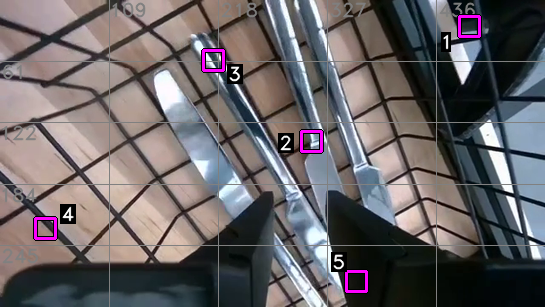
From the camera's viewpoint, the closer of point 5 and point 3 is point 5.
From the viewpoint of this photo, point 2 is 17.5 cm away.
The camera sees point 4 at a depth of 17.2 cm.
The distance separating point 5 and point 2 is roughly 10.8 cm.
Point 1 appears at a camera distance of 16.7 cm.
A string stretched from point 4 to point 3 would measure 15.0 cm.
